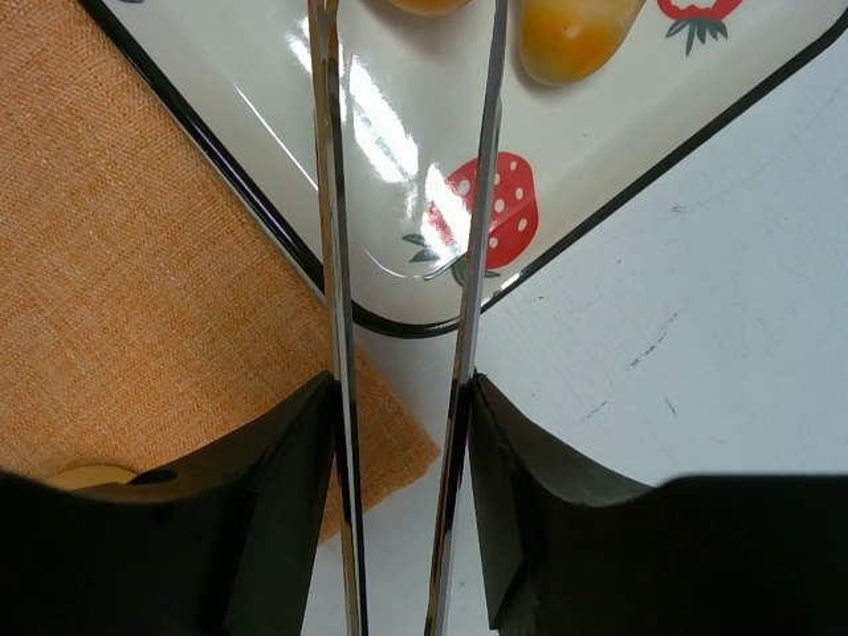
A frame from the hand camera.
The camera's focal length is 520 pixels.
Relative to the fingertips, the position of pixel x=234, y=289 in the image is higher.
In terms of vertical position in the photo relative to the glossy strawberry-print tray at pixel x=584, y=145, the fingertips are further down.
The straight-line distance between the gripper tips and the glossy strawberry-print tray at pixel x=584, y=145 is 14.1 cm.
